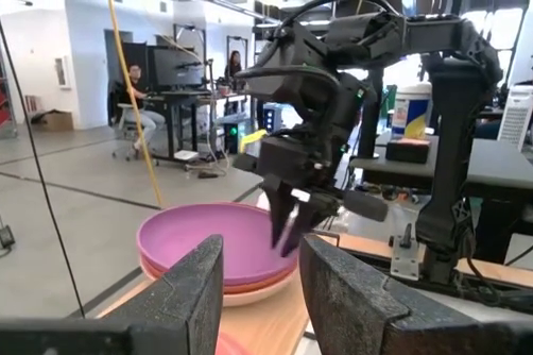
<question>Compute the distance along the gripper's forward axis from the finger tips to the orange plate @ [230, 290]. Give it in inches.</question>
<answer>7.4</answer>
<question>If I want the fingers aimed exactly at the orange plate @ [230, 290], how do I shift them without going forward, in inches? Use signs: + is right and down.</question>
<answer>[-0.5, 5.8]</answer>
<question>How far above or below the gripper's pointing line is the purple plate @ [254, 258] in the wrist camera image, in inches? Positive means down.</question>
<answer>6.3</answer>
<question>How far should the end effector advance along its axis to be level with the purple plate @ [254, 258], in inches?</question>
<answer>10.7</answer>
